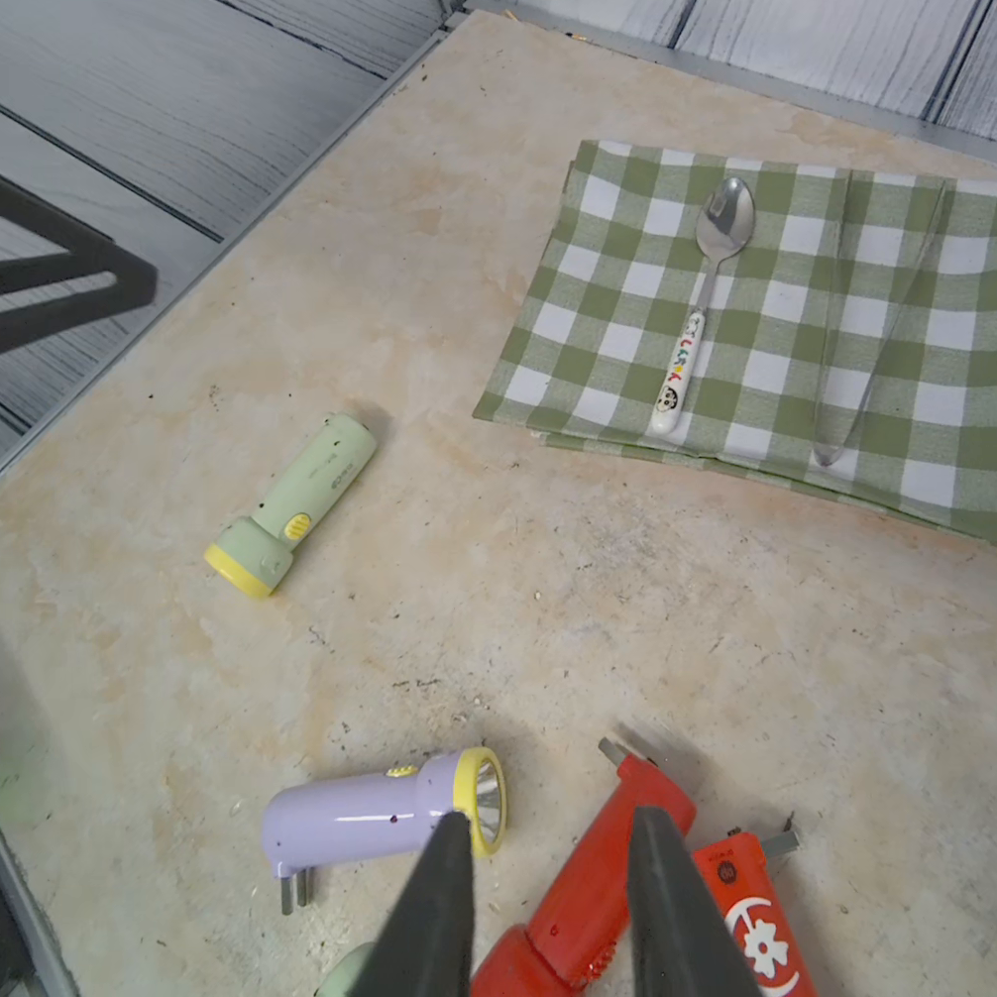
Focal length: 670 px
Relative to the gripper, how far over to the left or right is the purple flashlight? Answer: Roughly 94 millimetres to the left for the purple flashlight.
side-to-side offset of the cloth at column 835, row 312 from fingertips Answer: Probably 166 millimetres to the right.
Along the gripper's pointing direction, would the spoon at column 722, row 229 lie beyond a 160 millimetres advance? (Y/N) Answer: Y
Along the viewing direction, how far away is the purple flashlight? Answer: Roughly 324 millimetres from the viewpoint.
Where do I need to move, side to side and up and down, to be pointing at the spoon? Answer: I'd say 105 millimetres to the right and 10 millimetres up.
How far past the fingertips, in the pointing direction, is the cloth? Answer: 331 millimetres in the pointing direction.
